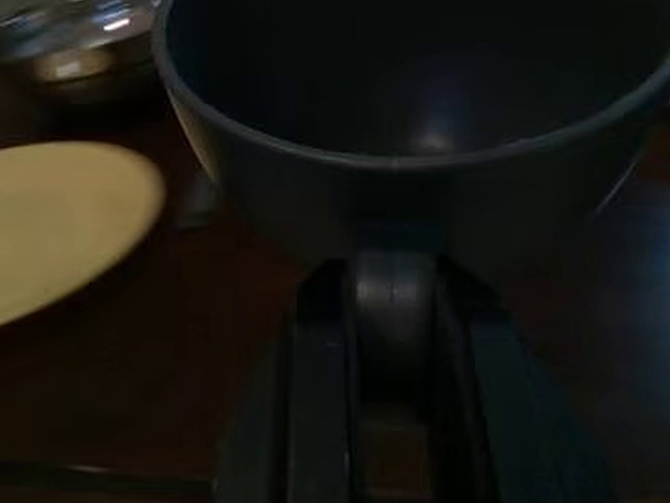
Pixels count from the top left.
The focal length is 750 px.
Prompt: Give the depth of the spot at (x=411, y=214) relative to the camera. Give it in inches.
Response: It's 4.3 inches away.

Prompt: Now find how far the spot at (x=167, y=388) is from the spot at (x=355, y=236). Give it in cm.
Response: 21.8 centimeters or so.

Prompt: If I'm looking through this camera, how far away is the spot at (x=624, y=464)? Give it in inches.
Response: 10.1 inches, roughly.

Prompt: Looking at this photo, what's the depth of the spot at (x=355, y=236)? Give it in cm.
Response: Somewhere near 11.5 centimeters.

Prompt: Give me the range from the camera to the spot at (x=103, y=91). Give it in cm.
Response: Somewhere near 52.8 centimeters.

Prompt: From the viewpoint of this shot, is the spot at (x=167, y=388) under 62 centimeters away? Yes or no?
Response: yes

